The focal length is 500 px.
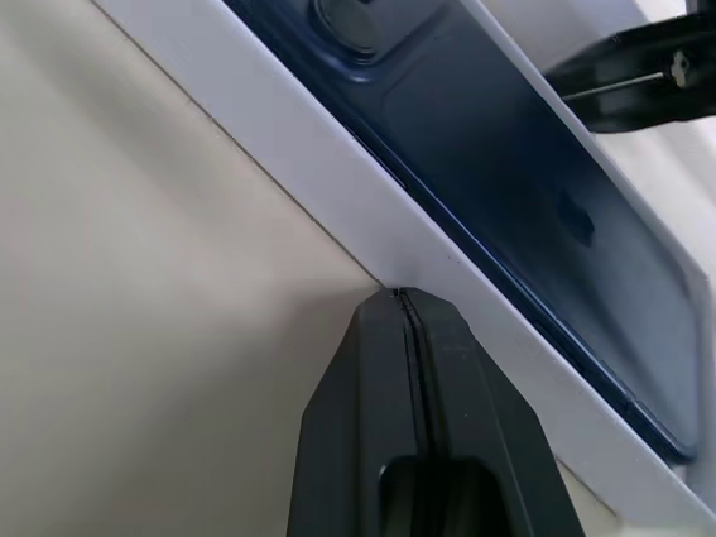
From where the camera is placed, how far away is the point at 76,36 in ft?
0.285

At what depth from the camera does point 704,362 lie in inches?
5.59

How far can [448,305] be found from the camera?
83 millimetres

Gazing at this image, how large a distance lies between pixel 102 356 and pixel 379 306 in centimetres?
4.4

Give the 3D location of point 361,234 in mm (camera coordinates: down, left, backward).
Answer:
(-6, -1, -95)

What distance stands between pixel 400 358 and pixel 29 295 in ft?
0.183

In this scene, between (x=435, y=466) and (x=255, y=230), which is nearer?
(x=435, y=466)

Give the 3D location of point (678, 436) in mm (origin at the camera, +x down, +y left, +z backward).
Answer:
(38, -72, -111)

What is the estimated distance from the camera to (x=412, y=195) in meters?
0.091

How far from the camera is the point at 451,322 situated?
0.076 m

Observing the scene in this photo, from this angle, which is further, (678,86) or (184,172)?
(678,86)

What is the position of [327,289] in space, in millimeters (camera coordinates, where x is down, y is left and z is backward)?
(4, 6, -97)

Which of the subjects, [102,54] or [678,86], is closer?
[102,54]

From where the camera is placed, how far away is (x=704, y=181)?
0.892ft

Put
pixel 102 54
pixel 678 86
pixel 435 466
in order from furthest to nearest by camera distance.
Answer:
pixel 678 86 > pixel 102 54 > pixel 435 466

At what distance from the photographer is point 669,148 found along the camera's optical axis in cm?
26.0

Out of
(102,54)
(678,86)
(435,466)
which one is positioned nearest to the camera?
(435,466)

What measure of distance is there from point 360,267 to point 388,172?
0.072 feet

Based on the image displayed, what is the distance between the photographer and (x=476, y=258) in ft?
0.307

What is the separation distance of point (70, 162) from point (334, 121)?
43 millimetres

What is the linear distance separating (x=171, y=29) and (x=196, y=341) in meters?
0.055

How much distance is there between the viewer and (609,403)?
3.99 inches

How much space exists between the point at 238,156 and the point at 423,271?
0.042m
